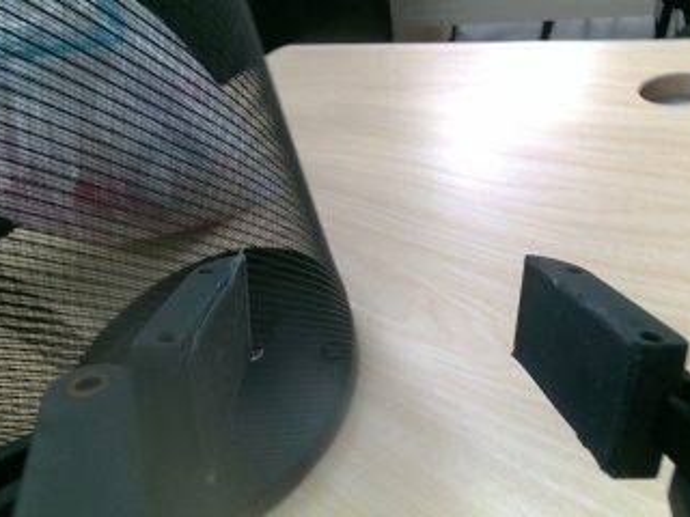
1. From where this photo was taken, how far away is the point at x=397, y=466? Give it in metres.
Roughly 0.221 m
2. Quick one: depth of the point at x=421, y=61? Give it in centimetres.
Roughly 53.5 cm
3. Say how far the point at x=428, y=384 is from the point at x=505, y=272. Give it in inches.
Roughly 3.4 in
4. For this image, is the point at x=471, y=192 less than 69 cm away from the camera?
Yep
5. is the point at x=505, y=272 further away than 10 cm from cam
Yep
